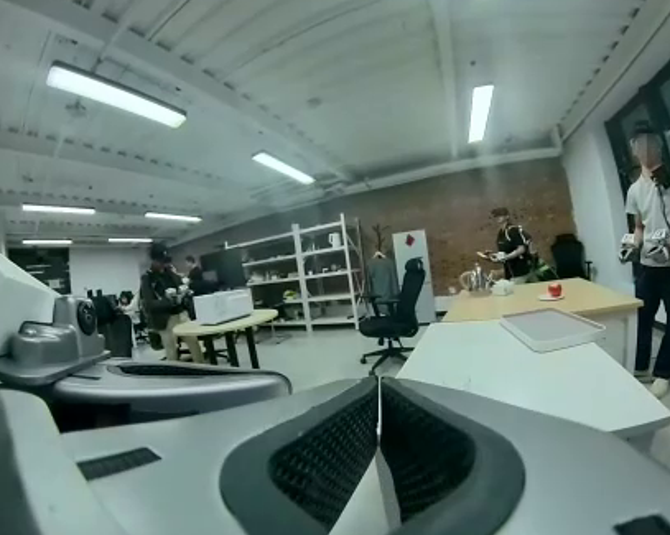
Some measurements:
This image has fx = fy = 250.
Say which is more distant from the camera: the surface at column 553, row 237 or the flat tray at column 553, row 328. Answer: the surface at column 553, row 237
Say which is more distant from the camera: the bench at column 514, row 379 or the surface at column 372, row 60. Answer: the surface at column 372, row 60
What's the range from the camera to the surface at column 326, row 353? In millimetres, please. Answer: approx. 3238 mm
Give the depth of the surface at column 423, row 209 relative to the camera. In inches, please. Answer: approx. 162 in
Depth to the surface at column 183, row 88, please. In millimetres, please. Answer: approx. 1743 mm
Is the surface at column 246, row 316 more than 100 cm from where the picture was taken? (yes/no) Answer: yes
